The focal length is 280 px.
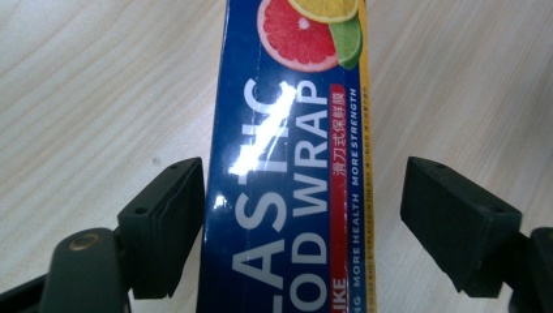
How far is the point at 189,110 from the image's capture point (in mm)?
133

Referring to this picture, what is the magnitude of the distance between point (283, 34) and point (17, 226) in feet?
0.41

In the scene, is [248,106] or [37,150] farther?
[37,150]

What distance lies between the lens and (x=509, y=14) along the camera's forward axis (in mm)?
191

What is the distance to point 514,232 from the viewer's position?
63mm

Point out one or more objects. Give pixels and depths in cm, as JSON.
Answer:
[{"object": "plastic food wrap box", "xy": [287, 162], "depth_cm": 6.6}]

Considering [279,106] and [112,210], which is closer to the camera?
[279,106]

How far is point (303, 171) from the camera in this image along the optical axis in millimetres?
67

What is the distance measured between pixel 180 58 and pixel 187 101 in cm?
2.2

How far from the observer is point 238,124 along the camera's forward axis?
6.7cm

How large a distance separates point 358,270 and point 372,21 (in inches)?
5.78

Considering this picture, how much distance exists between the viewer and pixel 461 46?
0.18 metres

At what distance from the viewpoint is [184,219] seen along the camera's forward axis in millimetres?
75

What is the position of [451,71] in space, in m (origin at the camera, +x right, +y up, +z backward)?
(0.106, 0.052, -0.171)

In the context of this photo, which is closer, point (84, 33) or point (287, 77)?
point (287, 77)

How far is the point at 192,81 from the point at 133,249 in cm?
9.4

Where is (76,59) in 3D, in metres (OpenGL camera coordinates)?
(-0.091, 0.044, -0.127)

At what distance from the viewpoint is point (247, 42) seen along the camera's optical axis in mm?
71
